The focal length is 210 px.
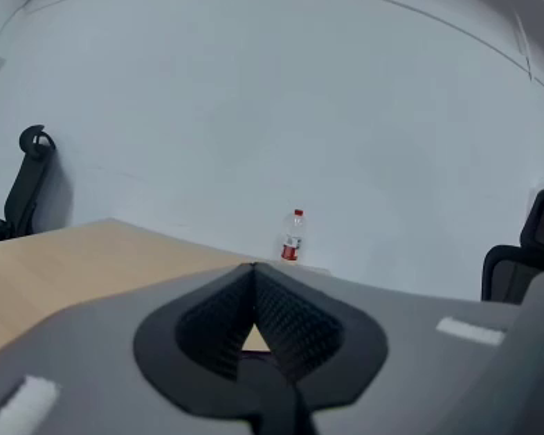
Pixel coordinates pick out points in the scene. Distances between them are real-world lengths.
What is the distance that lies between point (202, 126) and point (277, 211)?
1.569 ft

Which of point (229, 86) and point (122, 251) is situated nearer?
point (122, 251)

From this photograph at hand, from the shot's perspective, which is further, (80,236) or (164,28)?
(164,28)

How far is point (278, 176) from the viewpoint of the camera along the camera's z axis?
2.756ft

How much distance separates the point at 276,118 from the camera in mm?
798

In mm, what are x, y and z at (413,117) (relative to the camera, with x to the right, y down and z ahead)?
(684, -438, 817)

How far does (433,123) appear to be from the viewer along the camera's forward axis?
826 mm

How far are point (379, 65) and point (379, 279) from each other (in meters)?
1.00

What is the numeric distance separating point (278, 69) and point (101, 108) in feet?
2.97

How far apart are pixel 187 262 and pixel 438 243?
112.5 centimetres

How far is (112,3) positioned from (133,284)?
1.55 meters

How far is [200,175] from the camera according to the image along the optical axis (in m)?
0.83

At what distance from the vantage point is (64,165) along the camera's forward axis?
79.7 centimetres

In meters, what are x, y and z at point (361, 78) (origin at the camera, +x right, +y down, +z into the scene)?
(0.429, -0.611, 0.778)

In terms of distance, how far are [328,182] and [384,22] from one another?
921 millimetres

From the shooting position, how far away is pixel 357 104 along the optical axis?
799mm

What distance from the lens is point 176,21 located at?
685 mm

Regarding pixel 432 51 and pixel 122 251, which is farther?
pixel 432 51

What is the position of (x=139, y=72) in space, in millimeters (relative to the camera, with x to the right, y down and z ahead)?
(-647, -668, 730)

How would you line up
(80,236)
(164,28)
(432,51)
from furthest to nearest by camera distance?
(432,51) > (164,28) > (80,236)

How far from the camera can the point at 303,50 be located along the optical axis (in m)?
0.75

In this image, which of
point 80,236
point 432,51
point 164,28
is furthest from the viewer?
point 432,51

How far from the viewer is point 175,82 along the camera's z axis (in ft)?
2.46
